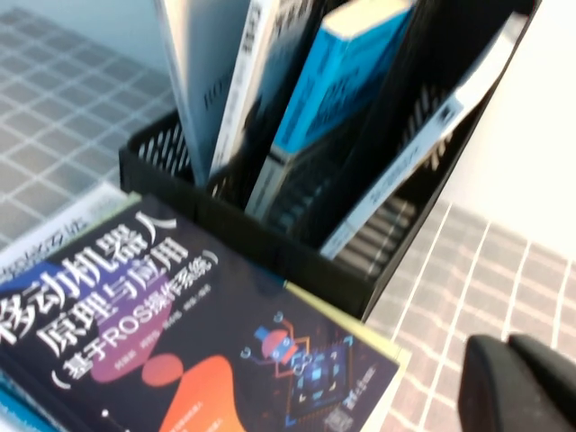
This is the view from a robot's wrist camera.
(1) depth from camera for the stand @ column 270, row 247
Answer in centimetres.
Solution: Approximately 44.5cm
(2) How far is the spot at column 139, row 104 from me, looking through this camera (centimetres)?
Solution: Approximately 67.4cm
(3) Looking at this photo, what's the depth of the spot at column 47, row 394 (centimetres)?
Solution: Approximately 32.5cm
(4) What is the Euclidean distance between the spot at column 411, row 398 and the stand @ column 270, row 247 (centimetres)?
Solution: Approximately 18.3cm
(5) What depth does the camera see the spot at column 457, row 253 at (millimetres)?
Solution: Approximately 624mm
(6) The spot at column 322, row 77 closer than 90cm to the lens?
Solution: Yes
